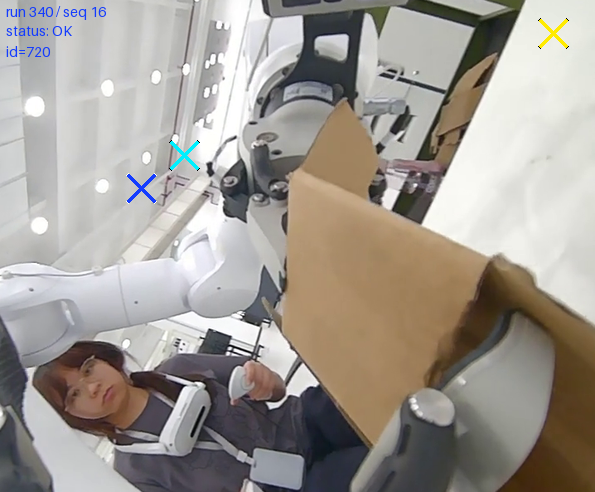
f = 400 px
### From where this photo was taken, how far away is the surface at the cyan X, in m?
7.00 metres.

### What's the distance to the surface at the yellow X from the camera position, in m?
0.43 metres.

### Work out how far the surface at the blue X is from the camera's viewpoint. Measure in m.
6.48 metres.

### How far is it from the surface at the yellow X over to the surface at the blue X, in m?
6.77 metres.

